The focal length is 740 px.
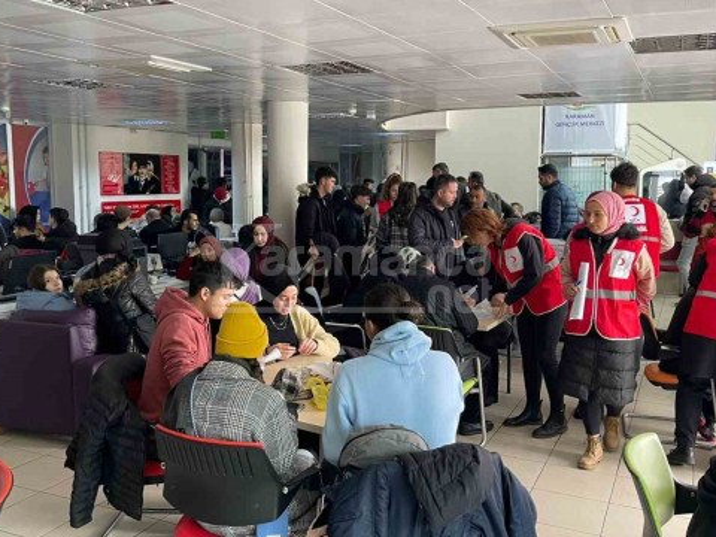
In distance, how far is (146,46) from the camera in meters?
5.50

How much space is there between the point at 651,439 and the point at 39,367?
3.58 m

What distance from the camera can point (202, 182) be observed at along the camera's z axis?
1534cm

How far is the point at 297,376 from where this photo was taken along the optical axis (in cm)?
323

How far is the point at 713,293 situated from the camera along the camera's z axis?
3.92 metres

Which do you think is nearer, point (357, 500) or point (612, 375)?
point (357, 500)

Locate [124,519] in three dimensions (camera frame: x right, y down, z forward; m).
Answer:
(-1.14, 1.22, 3.59)

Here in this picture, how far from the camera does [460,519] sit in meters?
1.90

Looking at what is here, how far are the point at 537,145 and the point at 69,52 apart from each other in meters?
9.57

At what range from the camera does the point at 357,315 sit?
518 centimetres

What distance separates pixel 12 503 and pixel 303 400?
5.89 feet

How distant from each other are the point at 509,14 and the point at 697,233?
462cm

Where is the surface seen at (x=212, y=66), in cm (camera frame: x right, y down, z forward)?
(-126, -175, 642)

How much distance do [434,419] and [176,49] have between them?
13.6 feet

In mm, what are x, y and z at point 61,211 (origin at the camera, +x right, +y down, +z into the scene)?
(-3306, -641, 8224)

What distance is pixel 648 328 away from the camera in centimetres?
463

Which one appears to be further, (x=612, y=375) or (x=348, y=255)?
(x=348, y=255)

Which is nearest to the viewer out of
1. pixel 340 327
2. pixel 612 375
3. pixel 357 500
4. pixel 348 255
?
pixel 357 500

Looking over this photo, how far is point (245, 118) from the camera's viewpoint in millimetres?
11280

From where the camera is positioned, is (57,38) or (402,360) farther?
(57,38)

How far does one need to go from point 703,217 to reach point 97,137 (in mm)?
11265

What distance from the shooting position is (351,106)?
9.84m

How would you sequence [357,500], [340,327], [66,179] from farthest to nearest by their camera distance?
1. [66,179]
2. [340,327]
3. [357,500]
